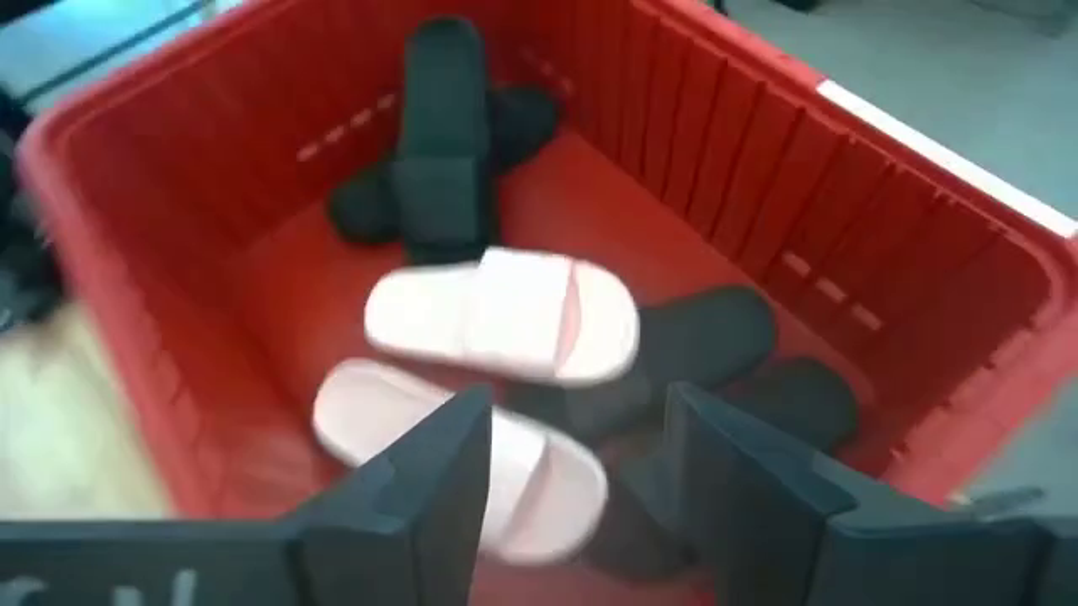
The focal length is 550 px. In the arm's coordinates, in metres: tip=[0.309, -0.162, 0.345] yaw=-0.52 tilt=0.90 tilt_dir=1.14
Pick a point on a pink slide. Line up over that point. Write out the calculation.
Pink slide: at (526, 313)
Where the gripper would land: (602, 564)
Offset right in the image ≈ -0.048 m
Offset up in the image ≈ 0.168 m
Image right, in the arm's axes = (cos(yaw), sin(yaw)) = (cos(-0.52), sin(-0.52)) = (0.868, -0.497)
Image up, in the arm's axes = (-sin(yaw), cos(yaw)) = (0.497, 0.868)
Move = offset right * image right + offset up * image up = -0.048 * (0.868, -0.497) + 0.168 * (0.497, 0.868) = (0.042, 0.170) m
Goal = tip + move = (0.309, -0.162) + (0.042, 0.170) = (0.351, 0.008) m
Length of the move = sqrt(0.042^2 + 0.170^2) = 0.175 m
Lined up already (within 0.02 m)? 0.175 >= 0.02, so no
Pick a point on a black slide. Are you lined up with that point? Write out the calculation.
Black slide: at (709, 330)
Where the gripper would land: (602, 564)
Offset right in the image ≈ 0.097 m
Offset up in the image ≈ 0.171 m
Image right, in the arm's axes = (cos(yaw), sin(yaw)) = (cos(-0.52), sin(-0.52)) = (0.868, -0.497)
Image up, in the arm's axes = (-sin(yaw), cos(yaw)) = (0.497, 0.868)
Move = offset right * image right + offset up * image up = 0.097 * (0.868, -0.497) + 0.171 * (0.497, 0.868) = (0.169, 0.100) m
Goal = tip + move = (0.309, -0.162) + (0.169, 0.100) = (0.478, -0.062) m
Length of the move = sqrt(0.169^2 + 0.100^2) = 0.196 m
Lined up (within 0.02 m)? 0.196 >= 0.02, so no
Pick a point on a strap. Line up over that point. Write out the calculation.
Strap: at (522, 276)
Where the gripper would land: (602, 564)
Offset right in the image ≈ -0.050 m
Offset up in the image ≈ 0.200 m
Image right, in the arm's axes = (cos(yaw), sin(yaw)) = (cos(-0.52), sin(-0.52)) = (0.868, -0.497)
Image up, in the arm's axes = (-sin(yaw), cos(yaw)) = (0.497, 0.868)
Move = offset right * image right + offset up * image up = -0.050 * (0.868, -0.497) + 0.200 * (0.497, 0.868) = (0.056, 0.198) m
Goal = tip + move = (0.309, -0.162) + (0.056, 0.198) = (0.365, 0.036) m
Length of the move = sqrt(0.056^2 + 0.198^2) = 0.206 m
Lined up already (within 0.02 m)? 0.206 >= 0.02, so no
